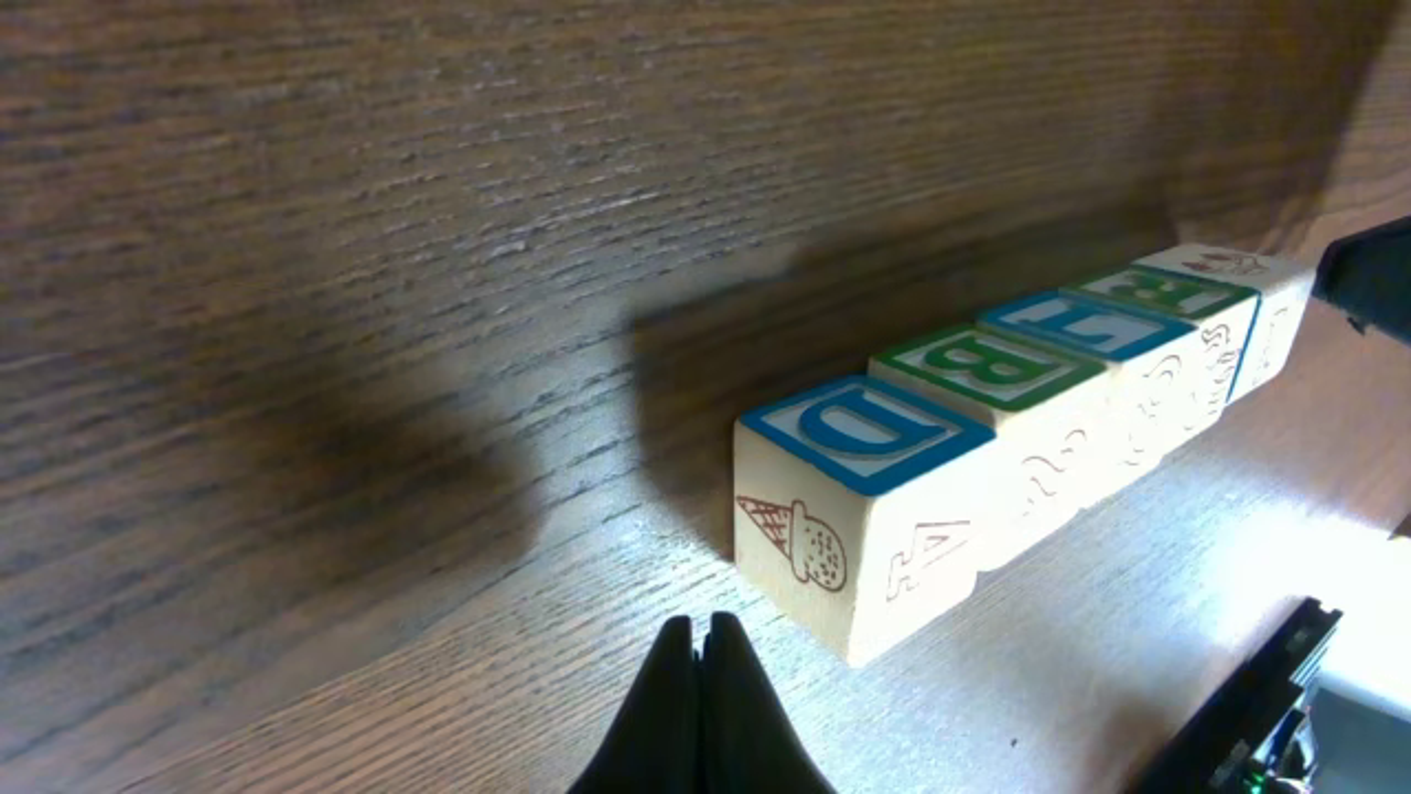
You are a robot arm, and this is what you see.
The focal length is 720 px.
> Someone says the plain pale cube seen at x=1275, y=276 is farther from the camera than the block seen at x=865, y=464. Are they right?
[1] yes
[2] no
1
> After releasing the plain pale cube seen at x=1275, y=276, which way in the camera image should the wrist move to get to the block seen at x=865, y=464, right or left?
[1] right
[2] left
2
> Does dragging the plain pale cube seen at x=1275, y=276 leftward take it away from the middle of the image?
[1] no
[2] yes
1
> Would the plain pale cube seen at x=1275, y=276 lead if the block seen at x=865, y=464 and the plain pale cube seen at x=1275, y=276 got reeled in toward the camera together?
[1] yes
[2] no
2
